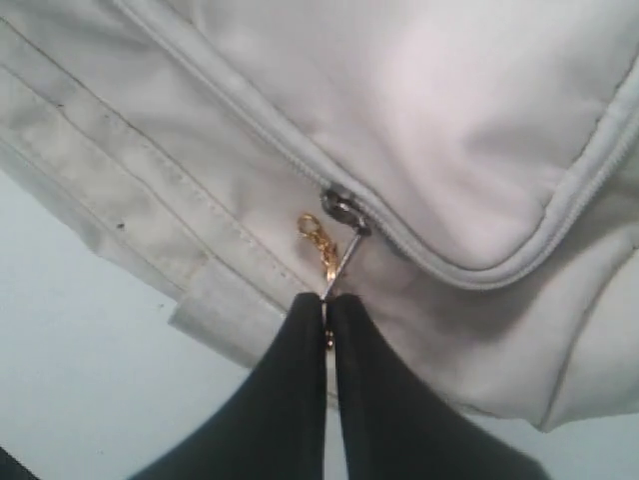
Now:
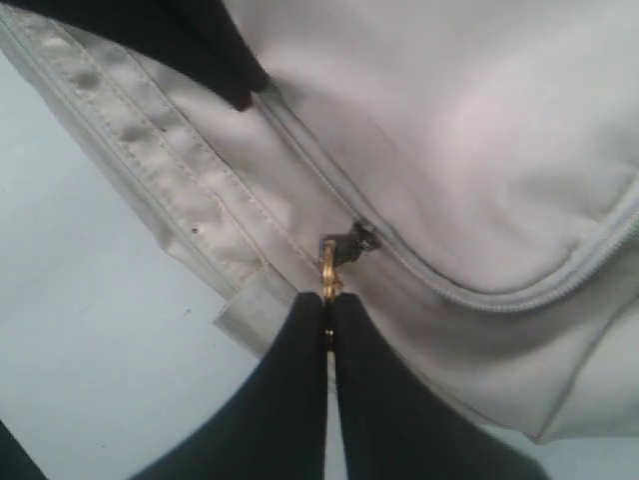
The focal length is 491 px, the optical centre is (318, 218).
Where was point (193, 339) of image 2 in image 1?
[166, 327]
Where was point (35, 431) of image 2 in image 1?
[20, 441]
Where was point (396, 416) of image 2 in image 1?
on the gripper
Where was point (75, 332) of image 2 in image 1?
[41, 336]
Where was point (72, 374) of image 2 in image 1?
[46, 379]
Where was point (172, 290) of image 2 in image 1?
[135, 279]
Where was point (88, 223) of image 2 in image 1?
[33, 220]
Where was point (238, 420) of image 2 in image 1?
on the gripper
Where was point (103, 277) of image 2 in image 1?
[60, 275]
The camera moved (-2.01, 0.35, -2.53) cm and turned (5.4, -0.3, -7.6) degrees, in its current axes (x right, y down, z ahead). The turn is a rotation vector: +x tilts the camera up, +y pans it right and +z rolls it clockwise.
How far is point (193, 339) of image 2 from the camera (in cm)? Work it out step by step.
In image 1: (166, 327)
Lens distortion: small
With the camera's turn undone = (166, 327) rotated by (-5.4, 0.3, 7.6) degrees = (149, 355)
Parallax in x = 149 - 193 = -44 px
Pixels from centre = 149 - 318 = -169 px
Depth = (focal length * move right - pixels from centre * move ahead) / parallax = (491 * (-2.01) - (-169) * (-2.53)) / (-44) = (-986.91 - 427.57) / (-44) = -1414.48 / (-44) = 32.1 cm
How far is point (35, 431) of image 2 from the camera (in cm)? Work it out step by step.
In image 1: (20, 441)
Lens distortion: small
With the camera's turn undone = (20, 441) rotated by (-5.4, 0.3, 7.6) degrees = (-21, 454)
Parallax in x = -21 - 35 = -56 px
Pixels from centre = -21 - 318 = -339 px
Depth = (focal length * move right - pixels from centre * move ahead) / parallax = (491 * (-2.01) - (-339) * (-2.53)) / (-56) = (-986.91 - 857.67) / (-56) = -1844.58 / (-56) = 32.9 cm
